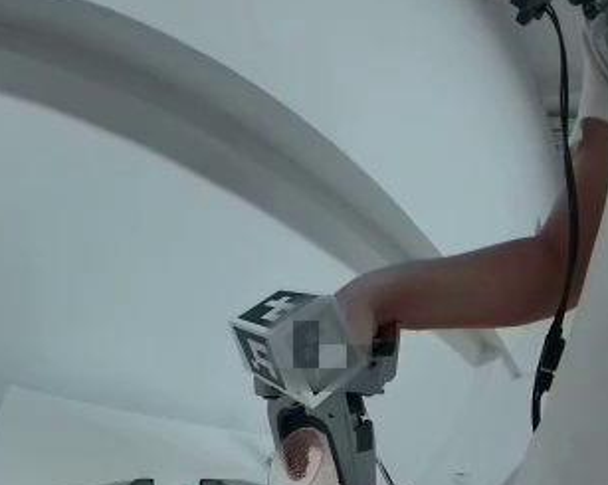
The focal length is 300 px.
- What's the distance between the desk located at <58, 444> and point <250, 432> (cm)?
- 56.2 cm.
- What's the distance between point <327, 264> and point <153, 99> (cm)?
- 60.7 cm.
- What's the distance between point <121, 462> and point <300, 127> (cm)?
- 74.7 cm.
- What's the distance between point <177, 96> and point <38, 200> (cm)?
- 37.3 cm.
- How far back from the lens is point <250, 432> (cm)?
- 73.2 cm.
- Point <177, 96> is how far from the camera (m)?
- 0.630 m.
